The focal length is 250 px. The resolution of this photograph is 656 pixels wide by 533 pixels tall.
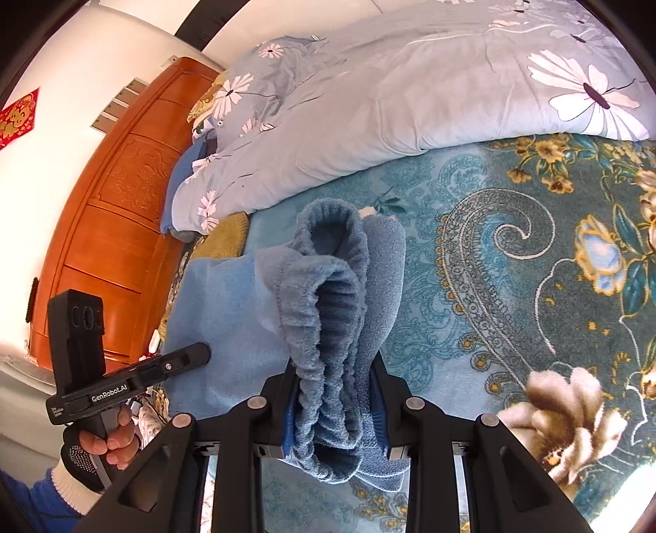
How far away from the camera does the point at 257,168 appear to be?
55.4 centimetres

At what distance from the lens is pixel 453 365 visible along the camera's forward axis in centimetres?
22.7

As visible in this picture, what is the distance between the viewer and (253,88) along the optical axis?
0.702 m

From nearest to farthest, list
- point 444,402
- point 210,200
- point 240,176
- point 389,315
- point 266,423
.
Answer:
point 266,423
point 389,315
point 444,402
point 240,176
point 210,200

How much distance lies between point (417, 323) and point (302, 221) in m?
0.204

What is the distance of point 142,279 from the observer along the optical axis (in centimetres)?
80.7

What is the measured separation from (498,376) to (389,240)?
18.4 centimetres

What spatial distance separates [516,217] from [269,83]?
0.997 metres

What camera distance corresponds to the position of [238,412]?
74mm

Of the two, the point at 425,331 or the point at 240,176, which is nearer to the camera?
the point at 425,331

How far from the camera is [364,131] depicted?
1.157 feet

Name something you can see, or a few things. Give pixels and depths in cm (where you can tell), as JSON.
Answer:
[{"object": "orange wooden headboard", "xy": [115, 230]}, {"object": "bunched ribbed band", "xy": [328, 328]}, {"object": "garment", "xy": [230, 312], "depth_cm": 19.6}]

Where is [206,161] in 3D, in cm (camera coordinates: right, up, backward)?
(-45.7, 45.7, -74.4)

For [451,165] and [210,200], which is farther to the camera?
[210,200]

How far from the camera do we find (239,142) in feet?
2.221

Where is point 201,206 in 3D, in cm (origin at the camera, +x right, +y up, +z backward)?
(-42.2, 26.3, -70.2)

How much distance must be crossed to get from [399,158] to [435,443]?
15.74 inches

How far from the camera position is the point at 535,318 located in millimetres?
186
